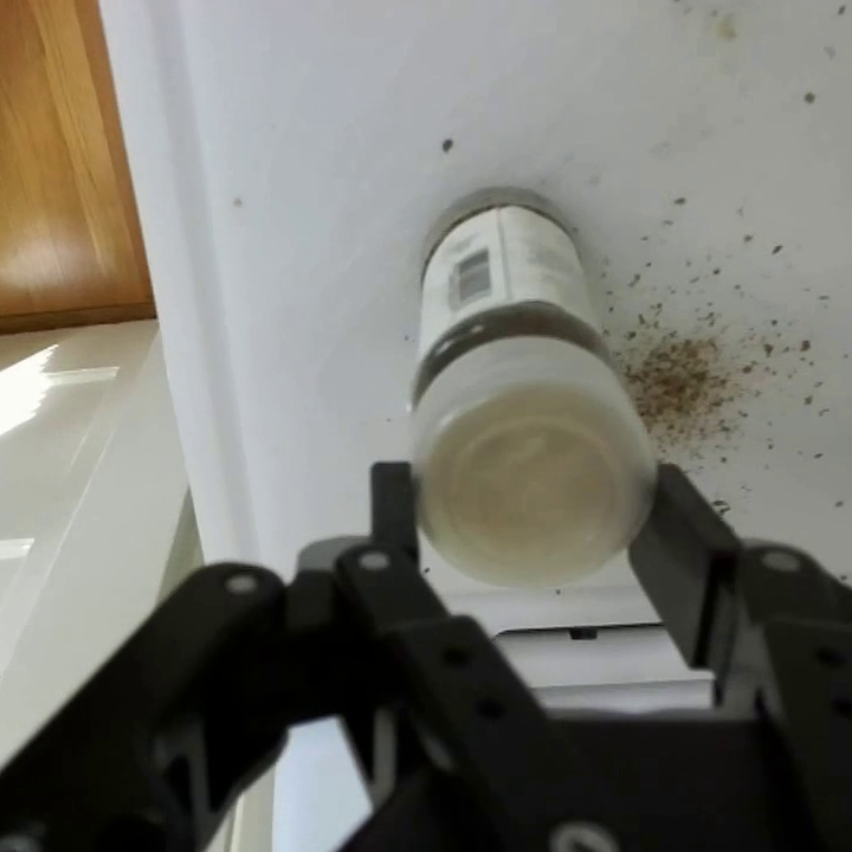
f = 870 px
Looking at the jar, how wide is it?
Answer: The width of the jar is 40mm.
From where this photo was taken, how far away is the jar?
Answer: The depth at the jar is 154mm.
